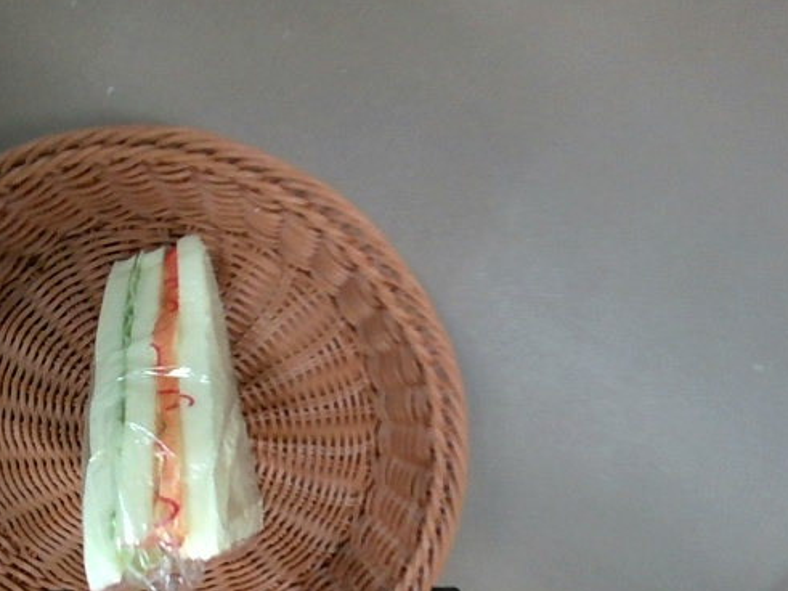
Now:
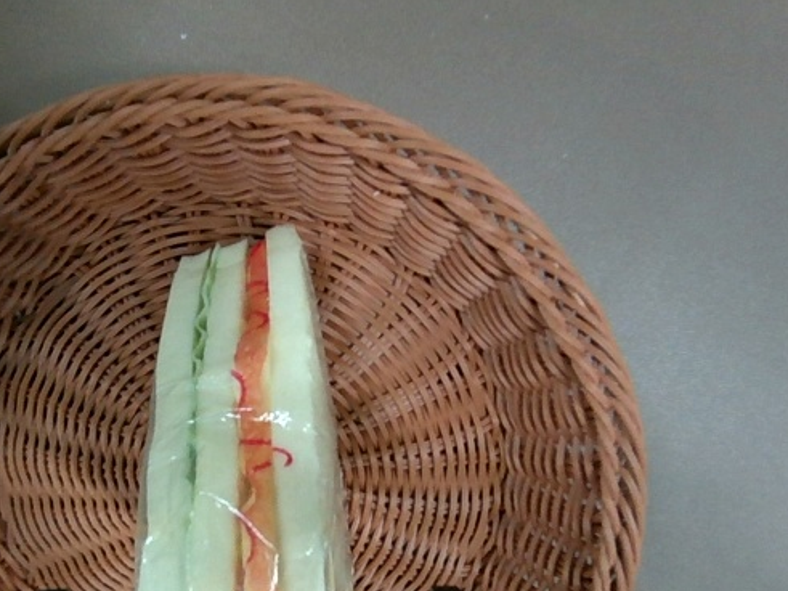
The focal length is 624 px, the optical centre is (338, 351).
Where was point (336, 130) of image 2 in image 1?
[222, 165]
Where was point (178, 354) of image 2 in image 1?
[112, 333]
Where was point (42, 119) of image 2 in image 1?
[1, 161]
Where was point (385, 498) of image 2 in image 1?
[283, 444]
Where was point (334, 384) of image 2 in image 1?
[238, 356]
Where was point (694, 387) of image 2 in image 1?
[521, 350]
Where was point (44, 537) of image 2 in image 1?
[12, 492]
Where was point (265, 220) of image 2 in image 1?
[180, 231]
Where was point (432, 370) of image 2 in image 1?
[314, 343]
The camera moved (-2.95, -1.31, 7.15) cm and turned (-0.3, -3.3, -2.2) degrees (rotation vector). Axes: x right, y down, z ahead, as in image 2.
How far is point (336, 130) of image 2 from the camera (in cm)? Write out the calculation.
In image 1: (222, 165)
Lens distortion: small
Without the rotation = (222, 165) rotated by (0.3, 3.3, 2.2) degrees = (266, 159)
Shift in x = 266 - 336 = -70 px
Pixels from centre = 266 - 338 = -72 px
Depth = (focal length · move right - pixels from centre · move ahead) / shift = (624 · (-2.95) - (-72) · 7.15) / (-70) = (-1840.8 - (-514.8)) / (-70) = -1326 / (-70) = 18.9 cm
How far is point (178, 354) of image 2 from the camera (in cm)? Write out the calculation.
In image 1: (112, 333)
Lens distortion: small
Without the rotation = (112, 333) rotated by (0.3, 3.3, 2.2) degrees = (153, 322)
Shift in y = 322 - 354 = -32 px
Pixels from centre = 322 - 351 = -29 px
Depth = (focal length · move down - pixels from centre · move ahead) / shift = (624 · (-1.31) - (-29) · 7.15) / (-32) = (-817.44 - (-207.35)) / (-32) = -610.09 / (-32) = 19.1 cm
